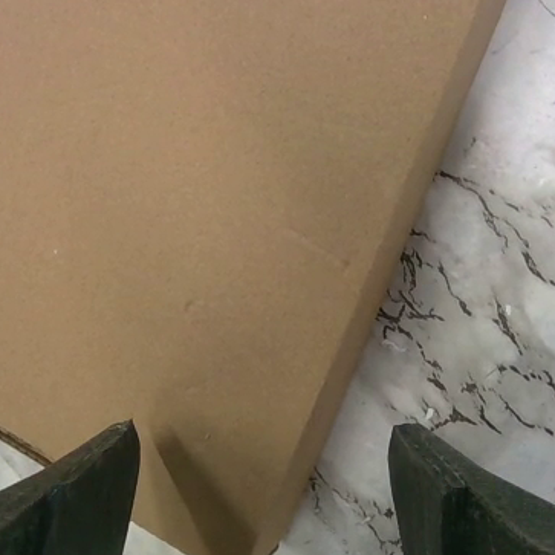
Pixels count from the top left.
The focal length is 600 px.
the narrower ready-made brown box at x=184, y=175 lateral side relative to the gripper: left
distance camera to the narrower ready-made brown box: 6 inches
